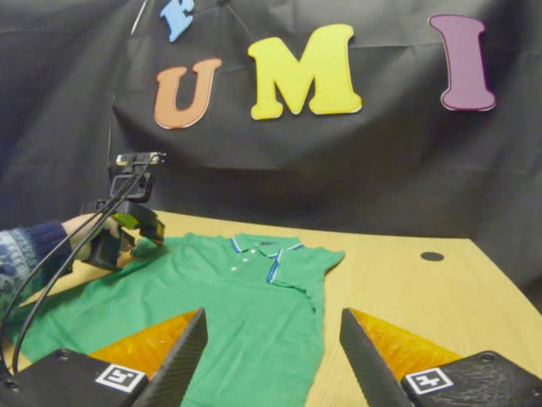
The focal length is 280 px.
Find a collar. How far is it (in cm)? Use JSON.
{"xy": [269, 245], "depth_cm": 59.2}
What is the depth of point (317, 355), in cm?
25.9
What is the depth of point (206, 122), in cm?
87.5
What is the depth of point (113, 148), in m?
1.06
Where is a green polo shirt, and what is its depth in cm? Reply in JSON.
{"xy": [246, 276], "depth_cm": 46.3}
